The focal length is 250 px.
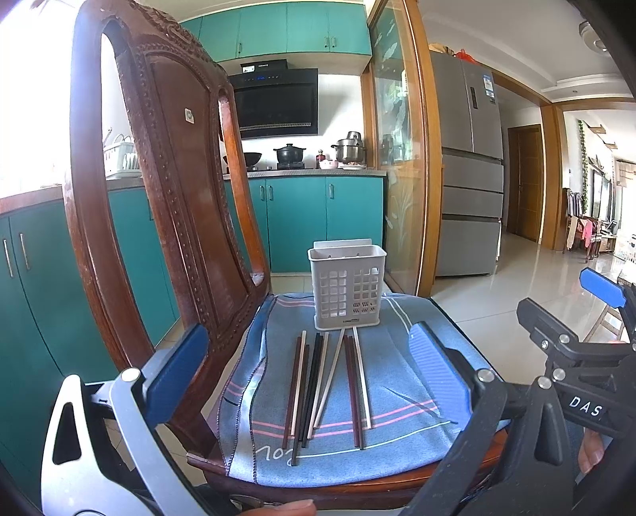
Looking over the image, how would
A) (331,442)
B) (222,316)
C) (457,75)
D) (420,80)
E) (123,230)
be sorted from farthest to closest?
(457,75) > (420,80) > (123,230) > (222,316) > (331,442)

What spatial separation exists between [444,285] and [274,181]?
1453 millimetres

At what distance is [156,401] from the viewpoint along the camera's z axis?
6.2 centimetres

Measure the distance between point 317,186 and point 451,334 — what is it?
142.8cm

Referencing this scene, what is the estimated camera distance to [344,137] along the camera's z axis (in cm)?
201.4

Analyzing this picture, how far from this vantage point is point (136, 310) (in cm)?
16.8

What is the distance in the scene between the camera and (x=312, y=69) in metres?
1.479

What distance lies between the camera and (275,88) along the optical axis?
1599 millimetres

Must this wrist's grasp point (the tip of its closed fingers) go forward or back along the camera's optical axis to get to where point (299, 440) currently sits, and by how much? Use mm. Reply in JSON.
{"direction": "forward", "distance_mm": 102}

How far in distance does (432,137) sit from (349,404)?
4.458ft

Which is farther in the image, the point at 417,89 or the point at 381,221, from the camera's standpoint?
the point at 381,221

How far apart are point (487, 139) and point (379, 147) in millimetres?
919

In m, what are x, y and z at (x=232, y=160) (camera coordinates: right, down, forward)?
(-0.151, -0.194, 0.453)

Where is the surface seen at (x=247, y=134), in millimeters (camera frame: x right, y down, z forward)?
(-525, -1070, 1921)

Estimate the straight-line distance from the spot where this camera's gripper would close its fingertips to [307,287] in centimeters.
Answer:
153.8

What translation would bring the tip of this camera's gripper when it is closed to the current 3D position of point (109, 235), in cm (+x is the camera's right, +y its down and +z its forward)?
(-15.9, -5.1, 1.8)

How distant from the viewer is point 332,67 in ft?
5.526

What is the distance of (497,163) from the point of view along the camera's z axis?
142.3cm

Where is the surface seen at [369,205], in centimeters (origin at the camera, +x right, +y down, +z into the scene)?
(44.6, -36.7, 169.0)

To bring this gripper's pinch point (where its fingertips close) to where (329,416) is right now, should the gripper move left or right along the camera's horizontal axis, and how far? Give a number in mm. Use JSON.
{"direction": "right", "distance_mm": 29}

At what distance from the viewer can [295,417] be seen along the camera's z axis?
0.883 ft

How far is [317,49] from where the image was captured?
139.1 centimetres

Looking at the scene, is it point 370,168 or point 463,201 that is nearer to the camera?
point 463,201

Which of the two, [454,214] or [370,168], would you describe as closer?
[454,214]

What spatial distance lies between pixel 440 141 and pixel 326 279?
47.91 inches

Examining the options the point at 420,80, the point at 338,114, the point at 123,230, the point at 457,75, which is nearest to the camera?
the point at 123,230

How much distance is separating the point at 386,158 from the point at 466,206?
0.714m
